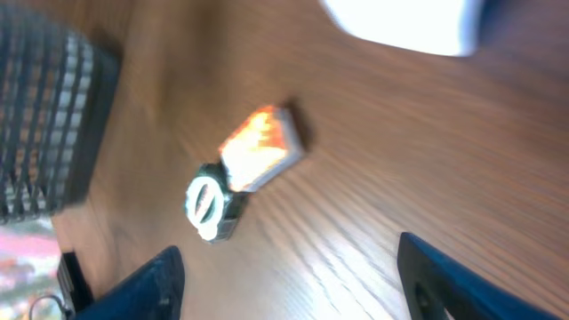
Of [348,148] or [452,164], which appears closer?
[452,164]

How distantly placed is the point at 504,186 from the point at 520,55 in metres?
0.08

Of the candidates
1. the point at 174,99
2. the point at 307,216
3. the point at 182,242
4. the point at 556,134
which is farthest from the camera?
the point at 174,99

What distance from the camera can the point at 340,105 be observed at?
240mm

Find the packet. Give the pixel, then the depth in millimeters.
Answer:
(260, 148), 251 millimeters

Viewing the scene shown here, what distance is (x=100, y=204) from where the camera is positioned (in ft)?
1.79

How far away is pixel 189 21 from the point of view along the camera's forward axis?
1.283 feet

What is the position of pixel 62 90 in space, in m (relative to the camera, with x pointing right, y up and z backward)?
(-0.356, 0.111, -0.464)

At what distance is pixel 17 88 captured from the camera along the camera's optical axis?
1.393 ft

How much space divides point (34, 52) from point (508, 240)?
1.961 ft

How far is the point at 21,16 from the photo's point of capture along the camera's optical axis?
1.469 ft

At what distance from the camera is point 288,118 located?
26.8 centimetres

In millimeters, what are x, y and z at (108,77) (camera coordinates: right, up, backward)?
(-312, 145, -514)

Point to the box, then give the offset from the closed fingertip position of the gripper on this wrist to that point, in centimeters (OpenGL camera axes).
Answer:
(212, 206), offset (-7.2, -1.4, -20.2)

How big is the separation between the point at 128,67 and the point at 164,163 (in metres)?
0.22

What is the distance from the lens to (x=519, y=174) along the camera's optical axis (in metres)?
0.17

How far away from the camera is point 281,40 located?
0.936ft

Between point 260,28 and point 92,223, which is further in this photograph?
point 92,223

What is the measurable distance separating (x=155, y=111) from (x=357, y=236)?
1.160ft
